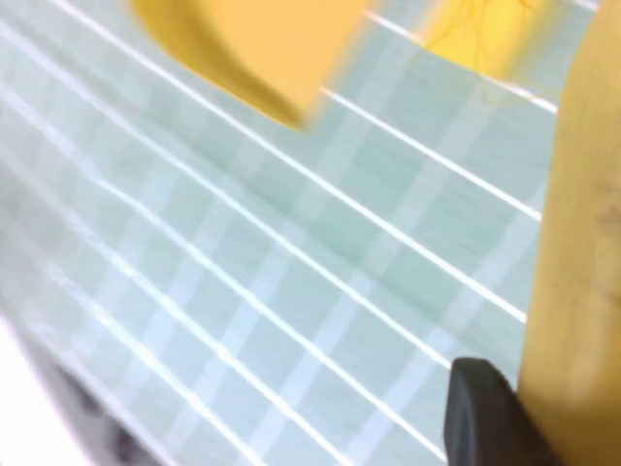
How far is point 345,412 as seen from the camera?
312mm

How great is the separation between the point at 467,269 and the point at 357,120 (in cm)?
8.9

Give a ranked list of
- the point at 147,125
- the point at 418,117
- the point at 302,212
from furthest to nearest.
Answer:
the point at 147,125, the point at 302,212, the point at 418,117

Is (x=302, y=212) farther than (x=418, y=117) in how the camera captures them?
Yes

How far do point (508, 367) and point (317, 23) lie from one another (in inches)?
7.34

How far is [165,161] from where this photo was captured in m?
0.359

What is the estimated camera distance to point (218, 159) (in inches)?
13.30

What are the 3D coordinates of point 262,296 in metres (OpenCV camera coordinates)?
(-0.026, 0.029, 0.331)

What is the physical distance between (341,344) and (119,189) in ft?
0.589

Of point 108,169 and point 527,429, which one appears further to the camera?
point 108,169

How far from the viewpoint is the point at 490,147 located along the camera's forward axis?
0.851 ft

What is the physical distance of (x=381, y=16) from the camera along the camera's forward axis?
0.277m

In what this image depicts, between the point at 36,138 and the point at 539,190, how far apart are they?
337 millimetres

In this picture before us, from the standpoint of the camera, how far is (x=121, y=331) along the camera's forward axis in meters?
0.394

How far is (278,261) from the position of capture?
1.059 feet

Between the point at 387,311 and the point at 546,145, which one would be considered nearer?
the point at 546,145

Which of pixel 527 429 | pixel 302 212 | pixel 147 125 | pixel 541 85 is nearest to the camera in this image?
pixel 527 429

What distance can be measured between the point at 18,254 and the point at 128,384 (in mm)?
137

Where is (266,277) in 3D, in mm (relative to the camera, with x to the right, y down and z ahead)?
(-24, 18, 328)

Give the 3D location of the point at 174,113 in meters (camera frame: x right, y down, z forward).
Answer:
(-0.080, -0.079, 0.352)

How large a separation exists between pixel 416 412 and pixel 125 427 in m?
0.215

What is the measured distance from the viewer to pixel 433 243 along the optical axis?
27.7cm

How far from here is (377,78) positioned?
0.927 feet
